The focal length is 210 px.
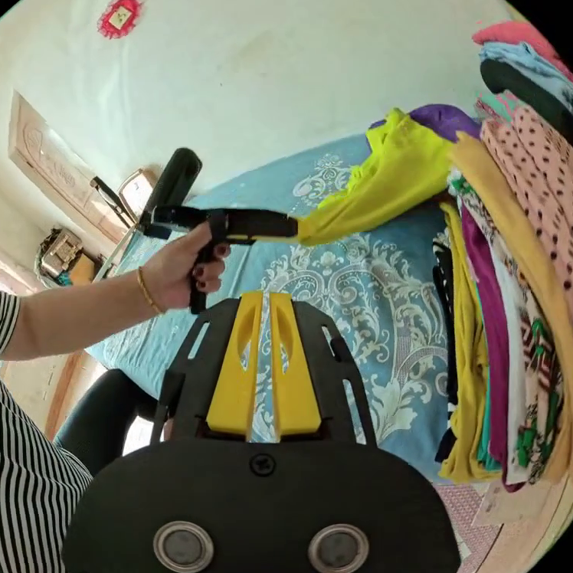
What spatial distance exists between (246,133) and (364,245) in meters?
1.02

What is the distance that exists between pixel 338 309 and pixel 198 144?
1.34 m

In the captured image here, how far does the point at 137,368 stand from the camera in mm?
618

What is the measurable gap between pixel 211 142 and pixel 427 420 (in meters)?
1.54

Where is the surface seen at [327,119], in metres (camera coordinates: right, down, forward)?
(0.234, -0.863, 0.926)

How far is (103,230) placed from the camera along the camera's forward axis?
2.32 m

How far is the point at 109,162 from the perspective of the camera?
1260mm

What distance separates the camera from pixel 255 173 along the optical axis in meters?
1.15

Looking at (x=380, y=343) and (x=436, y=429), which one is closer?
(x=436, y=429)

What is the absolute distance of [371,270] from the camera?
0.47 metres

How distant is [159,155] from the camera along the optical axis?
120.6 centimetres

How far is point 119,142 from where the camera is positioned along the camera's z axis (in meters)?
1.09

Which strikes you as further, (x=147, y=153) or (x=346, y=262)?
(x=147, y=153)

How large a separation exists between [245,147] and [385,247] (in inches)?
42.26

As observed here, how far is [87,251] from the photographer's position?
100.26 inches

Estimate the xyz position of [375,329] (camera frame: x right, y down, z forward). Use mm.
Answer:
(174, 80, 394)

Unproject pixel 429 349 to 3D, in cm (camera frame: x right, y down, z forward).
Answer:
(25.6, 10.7, 32.7)

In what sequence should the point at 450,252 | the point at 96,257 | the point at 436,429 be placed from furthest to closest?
the point at 96,257
the point at 450,252
the point at 436,429

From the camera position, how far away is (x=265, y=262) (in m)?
0.66

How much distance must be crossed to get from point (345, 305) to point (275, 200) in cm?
60.1

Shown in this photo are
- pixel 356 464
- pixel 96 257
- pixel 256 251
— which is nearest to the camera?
pixel 356 464

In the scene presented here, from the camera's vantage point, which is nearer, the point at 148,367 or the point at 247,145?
the point at 148,367

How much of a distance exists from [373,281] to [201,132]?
1306 millimetres
